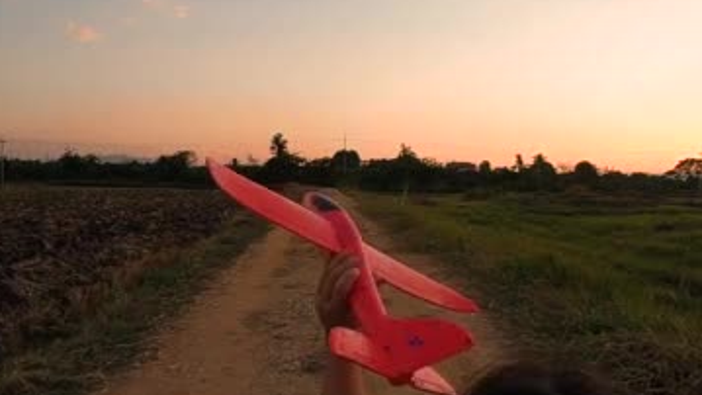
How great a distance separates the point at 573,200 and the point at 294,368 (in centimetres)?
4894

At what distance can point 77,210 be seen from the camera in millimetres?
34102

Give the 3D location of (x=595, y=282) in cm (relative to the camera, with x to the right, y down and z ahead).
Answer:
(318, 111, 1030)

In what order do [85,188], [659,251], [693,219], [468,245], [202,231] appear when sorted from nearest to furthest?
[468,245], [659,251], [202,231], [693,219], [85,188]

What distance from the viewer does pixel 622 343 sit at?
261 inches

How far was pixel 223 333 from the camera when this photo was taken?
27.3ft

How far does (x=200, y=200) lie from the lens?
53394mm

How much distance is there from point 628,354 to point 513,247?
9.09 m

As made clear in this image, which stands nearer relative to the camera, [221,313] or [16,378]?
[16,378]

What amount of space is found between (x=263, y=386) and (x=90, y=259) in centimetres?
966

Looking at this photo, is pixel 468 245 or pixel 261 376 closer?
pixel 261 376

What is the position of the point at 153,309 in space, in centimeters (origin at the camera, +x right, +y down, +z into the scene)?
(-232, 132, 936)

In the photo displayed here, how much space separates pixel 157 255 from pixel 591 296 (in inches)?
370

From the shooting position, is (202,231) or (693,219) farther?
(693,219)

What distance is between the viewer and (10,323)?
8.48 meters

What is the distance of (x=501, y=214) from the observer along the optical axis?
36.9m

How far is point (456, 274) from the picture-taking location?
12.4 meters

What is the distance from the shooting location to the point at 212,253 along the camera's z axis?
53.1 ft

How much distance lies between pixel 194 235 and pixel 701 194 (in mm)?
60476

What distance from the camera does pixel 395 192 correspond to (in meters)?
79.0

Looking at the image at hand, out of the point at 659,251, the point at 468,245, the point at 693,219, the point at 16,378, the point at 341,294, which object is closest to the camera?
the point at 341,294

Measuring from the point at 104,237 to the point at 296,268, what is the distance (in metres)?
8.47

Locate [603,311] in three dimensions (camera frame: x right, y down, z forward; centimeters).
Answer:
(255, 116, 800)
